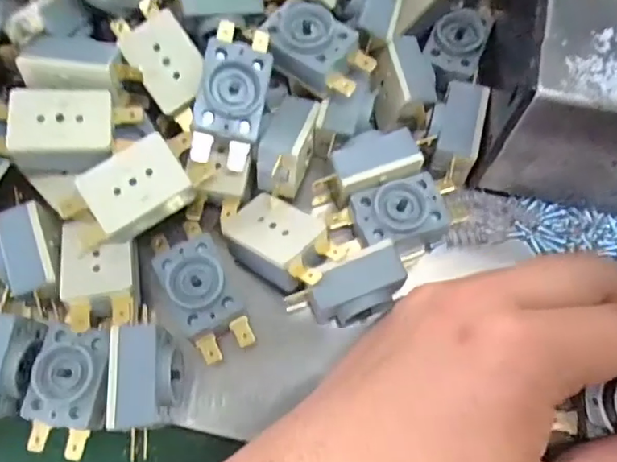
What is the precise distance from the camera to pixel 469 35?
26.3 centimetres

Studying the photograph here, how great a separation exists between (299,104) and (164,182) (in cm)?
6.7

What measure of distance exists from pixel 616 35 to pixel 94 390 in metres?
0.223

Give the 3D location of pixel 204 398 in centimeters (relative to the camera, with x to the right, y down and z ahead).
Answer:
(-4.2, 6.9, 22.7)

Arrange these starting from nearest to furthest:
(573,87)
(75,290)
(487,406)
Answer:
(487,406) → (573,87) → (75,290)

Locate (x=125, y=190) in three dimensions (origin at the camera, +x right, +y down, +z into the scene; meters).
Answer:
(-0.070, -0.015, 0.211)

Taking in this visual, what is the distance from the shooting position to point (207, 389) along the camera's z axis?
22.8 centimetres

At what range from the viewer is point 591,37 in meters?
0.188

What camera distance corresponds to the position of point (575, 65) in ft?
0.603

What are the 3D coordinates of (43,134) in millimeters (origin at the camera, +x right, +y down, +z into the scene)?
(-101, -37, 212)

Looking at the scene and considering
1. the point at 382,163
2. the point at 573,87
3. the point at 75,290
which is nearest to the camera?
the point at 573,87

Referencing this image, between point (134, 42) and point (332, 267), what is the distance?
0.125 metres

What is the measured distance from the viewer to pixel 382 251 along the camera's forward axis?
216mm

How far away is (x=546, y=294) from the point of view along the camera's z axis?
0.172 metres

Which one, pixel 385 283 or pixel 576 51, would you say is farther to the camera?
pixel 385 283

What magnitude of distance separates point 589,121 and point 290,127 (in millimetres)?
110

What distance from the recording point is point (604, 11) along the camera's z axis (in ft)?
0.630

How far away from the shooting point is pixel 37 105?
8.44 inches

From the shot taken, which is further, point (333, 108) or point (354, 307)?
point (333, 108)

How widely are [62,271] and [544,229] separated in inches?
7.98

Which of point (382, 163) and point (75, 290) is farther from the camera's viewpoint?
point (382, 163)

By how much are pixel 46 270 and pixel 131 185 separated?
0.047m

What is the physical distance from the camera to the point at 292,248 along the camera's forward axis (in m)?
0.211
